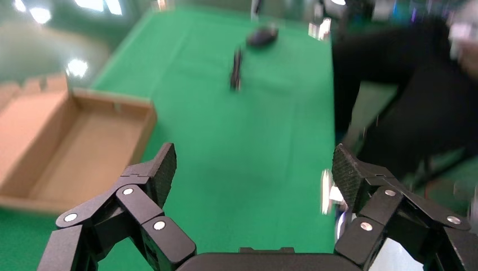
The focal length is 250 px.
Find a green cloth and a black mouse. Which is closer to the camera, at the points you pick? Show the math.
Green cloth: at (251, 135), depth ≈ 54.0 cm
Black mouse: at (264, 35), depth ≈ 69.8 cm
Comparison: 54.0 < 69.8
Answer: green cloth
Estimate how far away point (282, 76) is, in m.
0.648
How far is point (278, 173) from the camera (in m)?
0.495
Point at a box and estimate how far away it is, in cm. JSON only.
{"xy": [75, 134], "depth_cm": 50.3}
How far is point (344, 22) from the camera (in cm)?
210.9
